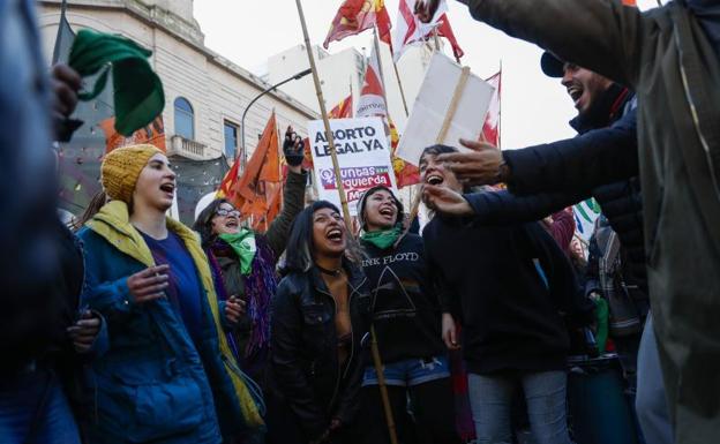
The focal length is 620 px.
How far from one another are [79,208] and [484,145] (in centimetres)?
465

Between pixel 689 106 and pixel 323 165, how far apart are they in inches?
278

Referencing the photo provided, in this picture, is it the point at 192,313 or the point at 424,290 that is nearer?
the point at 192,313

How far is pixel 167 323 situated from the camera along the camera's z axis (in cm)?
272

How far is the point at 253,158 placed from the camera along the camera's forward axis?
7777 mm

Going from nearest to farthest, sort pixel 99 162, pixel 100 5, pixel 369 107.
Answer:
pixel 99 162 → pixel 369 107 → pixel 100 5

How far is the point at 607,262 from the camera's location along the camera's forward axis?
366 cm

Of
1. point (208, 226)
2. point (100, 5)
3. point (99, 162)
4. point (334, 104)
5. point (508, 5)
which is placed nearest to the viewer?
point (508, 5)

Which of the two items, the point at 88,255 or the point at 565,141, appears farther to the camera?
the point at 88,255

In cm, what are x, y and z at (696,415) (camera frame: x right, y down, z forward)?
(76, 44, 140)

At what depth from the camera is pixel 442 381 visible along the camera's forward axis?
12.8ft

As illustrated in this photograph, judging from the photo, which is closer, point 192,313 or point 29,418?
point 29,418

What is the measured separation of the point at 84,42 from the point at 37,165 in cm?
115

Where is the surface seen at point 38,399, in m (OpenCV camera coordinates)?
(-1.13, 0.62, 2.18)

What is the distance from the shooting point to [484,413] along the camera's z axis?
3258mm

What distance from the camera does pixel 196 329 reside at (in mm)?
2994

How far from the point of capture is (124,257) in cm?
283

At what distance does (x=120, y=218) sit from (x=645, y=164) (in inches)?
89.3

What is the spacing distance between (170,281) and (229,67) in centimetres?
2366

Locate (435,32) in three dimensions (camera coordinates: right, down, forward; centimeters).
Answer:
(105, -263, 862)

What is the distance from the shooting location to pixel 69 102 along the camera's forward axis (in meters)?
1.14

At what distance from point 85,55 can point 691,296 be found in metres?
1.50

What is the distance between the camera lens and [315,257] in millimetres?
4262
